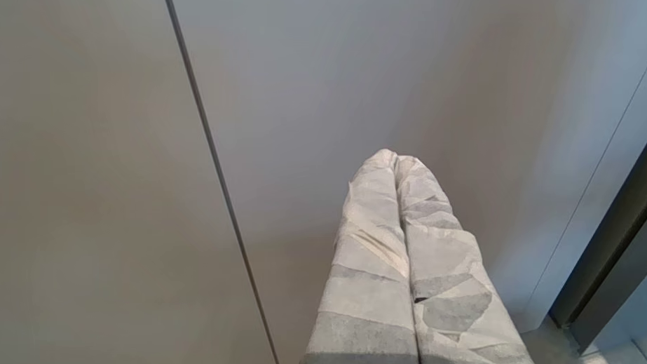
**How much distance separates the camera from pixel (85, 251)?**
Approx. 47.3 centimetres

**In this picture, how far from the camera is the cabinet door at (396, 43)?**
Approx. 38.8 centimetres

**Need depth of pixel (20, 123) from the camera.**
Approx. 36.4 centimetres

**Tell me the distance from the viewpoint to pixel (605, 32).**
Approx. 43.7 centimetres

**From where this photo was taken, how far away is pixel (236, 221)?**
Approx. 49.4 centimetres

